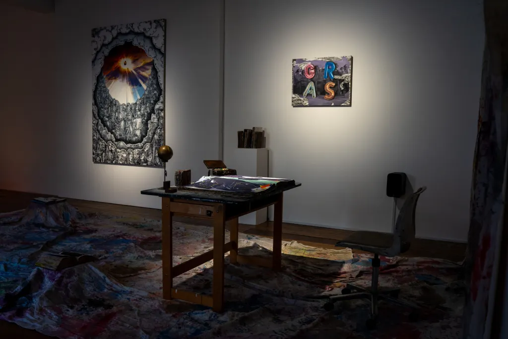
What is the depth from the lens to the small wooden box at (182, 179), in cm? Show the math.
Opposite edges: (182, 169), (182, 186)
True size across the line of sight ~ 12.6 cm
Apparent size = 186 - 169 = 17 px
Focal length ~ 420 px
Depth = focal length * true size / apparent size = 420 * 12.6 / 17 = 311.3 cm
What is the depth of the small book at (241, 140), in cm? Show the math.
Opposite edges: (241, 130), (241, 148)
True size across the line of sight ~ 23.6 cm
Apparent size = 148 - 130 = 18 px
Depth = focal length * true size / apparent size = 420 * 23.6 / 18 = 550.7 cm
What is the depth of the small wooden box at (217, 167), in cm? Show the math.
Opposite edges: (203, 160), (236, 174)
True size across the line of sight ~ 30.8 cm
Apparent size = sqrt((236 - 203)**2 + (174 - 160)**2) = 36 px
Depth = focal length * true size / apparent size = 420 * 30.8 / 36 = 359.3 cm
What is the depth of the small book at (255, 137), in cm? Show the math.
Opposite edges: (256, 127), (256, 148)
True size across the line of sight ~ 27.6 cm
Apparent size = 148 - 127 = 21 px
Depth = focal length * true size / apparent size = 420 * 27.6 / 21 = 552.0 cm
